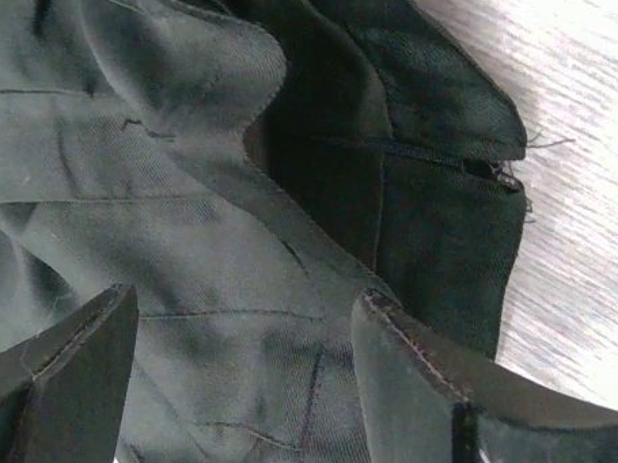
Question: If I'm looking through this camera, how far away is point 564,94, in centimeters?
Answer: Roughly 19.2 centimeters.

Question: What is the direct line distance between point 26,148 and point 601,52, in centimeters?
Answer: Roughly 19.8 centimeters.

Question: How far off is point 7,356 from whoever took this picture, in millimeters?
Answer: Roughly 93 millimeters.

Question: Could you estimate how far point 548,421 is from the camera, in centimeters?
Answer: Roughly 6.7 centimeters.

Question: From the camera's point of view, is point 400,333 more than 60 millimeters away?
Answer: Yes.

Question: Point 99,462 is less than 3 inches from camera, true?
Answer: No.

